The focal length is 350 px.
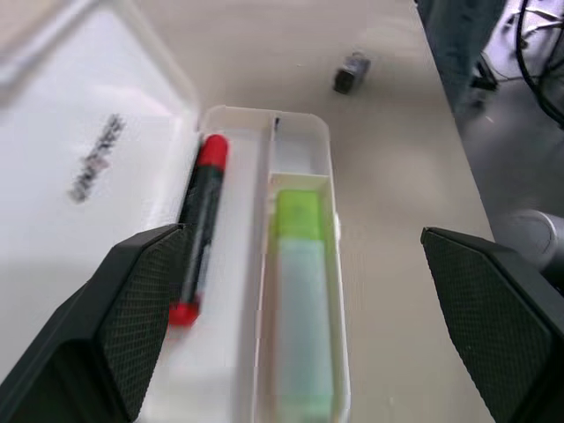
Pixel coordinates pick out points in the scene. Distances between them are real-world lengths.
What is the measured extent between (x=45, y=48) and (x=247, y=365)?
0.15 metres

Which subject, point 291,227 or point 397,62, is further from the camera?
point 397,62

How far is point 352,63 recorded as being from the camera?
299mm

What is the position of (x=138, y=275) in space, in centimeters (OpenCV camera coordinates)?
(-2.9, 1.3, 7.1)

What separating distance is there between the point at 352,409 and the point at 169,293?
0.11m

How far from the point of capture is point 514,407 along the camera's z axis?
0.06 m

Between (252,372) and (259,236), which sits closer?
(252,372)

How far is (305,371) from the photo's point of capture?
142mm

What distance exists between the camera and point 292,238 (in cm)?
18.1

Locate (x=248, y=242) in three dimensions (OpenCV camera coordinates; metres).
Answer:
(-0.017, 0.016, 0.187)

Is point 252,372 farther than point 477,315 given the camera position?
Yes

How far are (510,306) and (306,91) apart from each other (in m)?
0.25

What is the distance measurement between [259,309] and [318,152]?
0.11m

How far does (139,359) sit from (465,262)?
75mm

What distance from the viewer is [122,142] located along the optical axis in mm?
165

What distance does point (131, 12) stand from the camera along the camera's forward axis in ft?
0.61

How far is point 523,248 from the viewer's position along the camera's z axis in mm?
364

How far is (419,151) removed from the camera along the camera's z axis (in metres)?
0.26

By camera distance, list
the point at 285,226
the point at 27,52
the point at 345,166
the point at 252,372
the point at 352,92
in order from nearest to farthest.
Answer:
the point at 27,52 → the point at 252,372 → the point at 285,226 → the point at 345,166 → the point at 352,92

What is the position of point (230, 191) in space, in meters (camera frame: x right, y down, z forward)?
(-0.030, -0.013, 0.207)

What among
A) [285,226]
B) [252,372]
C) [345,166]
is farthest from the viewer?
[345,166]

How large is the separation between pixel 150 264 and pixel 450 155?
246 millimetres

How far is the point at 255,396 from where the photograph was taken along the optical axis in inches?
5.73
